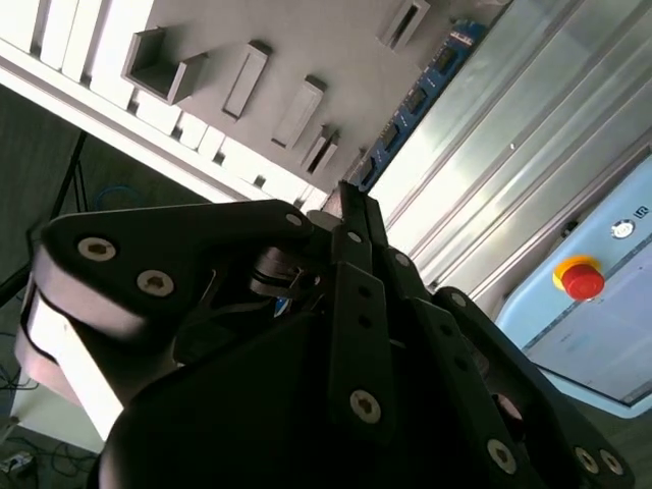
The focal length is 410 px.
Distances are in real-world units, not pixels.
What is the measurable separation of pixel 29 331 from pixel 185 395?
4.7 cm

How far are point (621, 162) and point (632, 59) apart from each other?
0.080 metres

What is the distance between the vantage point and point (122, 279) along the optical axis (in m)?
0.072

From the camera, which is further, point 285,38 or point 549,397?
point 285,38

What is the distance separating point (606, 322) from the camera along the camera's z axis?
373 millimetres

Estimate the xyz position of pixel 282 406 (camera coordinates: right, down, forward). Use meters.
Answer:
(-0.007, 0.028, 0.068)

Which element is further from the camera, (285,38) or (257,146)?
(257,146)

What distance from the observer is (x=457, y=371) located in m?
0.084

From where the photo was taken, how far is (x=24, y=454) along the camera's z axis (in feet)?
7.084

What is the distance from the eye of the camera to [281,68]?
0.299m

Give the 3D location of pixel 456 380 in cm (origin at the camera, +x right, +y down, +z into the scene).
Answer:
(2.7, 2.8, 8.1)

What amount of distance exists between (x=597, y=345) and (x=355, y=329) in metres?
0.408

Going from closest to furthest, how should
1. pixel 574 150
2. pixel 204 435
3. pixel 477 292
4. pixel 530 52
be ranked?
pixel 204 435 → pixel 530 52 → pixel 574 150 → pixel 477 292

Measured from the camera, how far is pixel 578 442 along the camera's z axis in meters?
0.088

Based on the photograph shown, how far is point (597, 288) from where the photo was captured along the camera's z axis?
0.321m

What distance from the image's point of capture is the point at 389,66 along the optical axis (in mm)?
294

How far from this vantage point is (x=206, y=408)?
0.062 metres

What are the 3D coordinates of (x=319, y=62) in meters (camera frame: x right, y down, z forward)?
(-0.004, -0.131, 0.296)

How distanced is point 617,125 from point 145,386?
37.3 cm

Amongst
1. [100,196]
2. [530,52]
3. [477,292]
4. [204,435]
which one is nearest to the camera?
[204,435]

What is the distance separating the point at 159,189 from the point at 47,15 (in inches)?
40.33

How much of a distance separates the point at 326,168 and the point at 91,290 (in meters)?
0.283

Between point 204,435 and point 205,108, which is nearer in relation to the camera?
point 204,435
